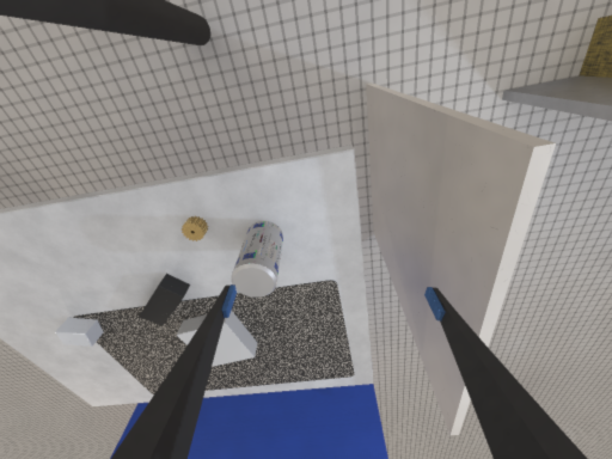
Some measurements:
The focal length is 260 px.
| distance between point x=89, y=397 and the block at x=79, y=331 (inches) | 17.0 |
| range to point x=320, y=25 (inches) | 35.9 |
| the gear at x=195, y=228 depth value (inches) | 17.2 |
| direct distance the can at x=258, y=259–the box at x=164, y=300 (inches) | 11.1 |
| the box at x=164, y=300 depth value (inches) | 20.2 |
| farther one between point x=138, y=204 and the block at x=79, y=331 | block at x=79, y=331 |
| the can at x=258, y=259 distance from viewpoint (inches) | 14.2 |
